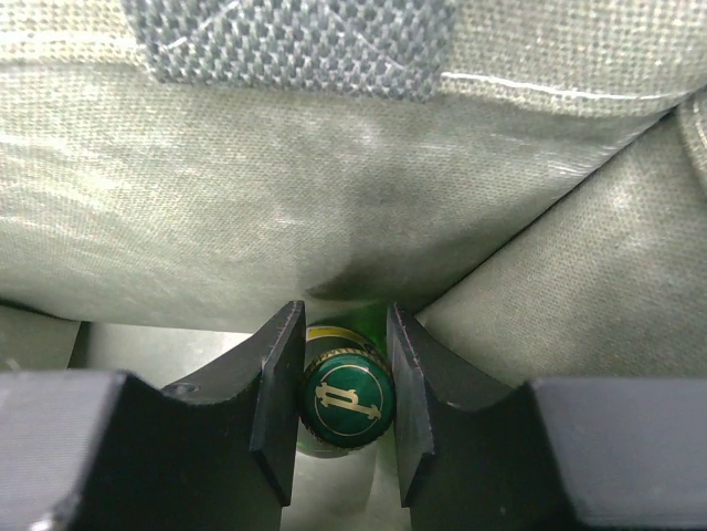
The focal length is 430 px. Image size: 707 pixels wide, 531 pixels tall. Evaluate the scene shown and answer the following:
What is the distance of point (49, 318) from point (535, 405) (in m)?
0.287

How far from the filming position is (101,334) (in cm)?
28.9

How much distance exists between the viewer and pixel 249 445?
72 mm

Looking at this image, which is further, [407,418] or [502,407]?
[407,418]

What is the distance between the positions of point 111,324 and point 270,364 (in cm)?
24.9

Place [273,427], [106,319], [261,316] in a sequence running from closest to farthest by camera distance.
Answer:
1. [273,427]
2. [261,316]
3. [106,319]

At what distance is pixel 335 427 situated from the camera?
11.1 centimetres

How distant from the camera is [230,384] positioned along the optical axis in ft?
0.257

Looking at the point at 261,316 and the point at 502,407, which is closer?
the point at 502,407

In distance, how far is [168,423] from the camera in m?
0.044

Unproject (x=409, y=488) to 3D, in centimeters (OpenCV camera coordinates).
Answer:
(1.2, 5.1, 9.9)

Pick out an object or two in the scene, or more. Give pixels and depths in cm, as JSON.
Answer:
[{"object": "cap", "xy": [350, 398], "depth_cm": 11.1}]

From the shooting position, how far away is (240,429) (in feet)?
0.217

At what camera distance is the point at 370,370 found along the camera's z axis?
112mm

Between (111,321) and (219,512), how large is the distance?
223mm

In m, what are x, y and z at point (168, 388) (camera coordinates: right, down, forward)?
(-0.033, 0.022, 0.076)

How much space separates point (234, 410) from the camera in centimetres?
6.3
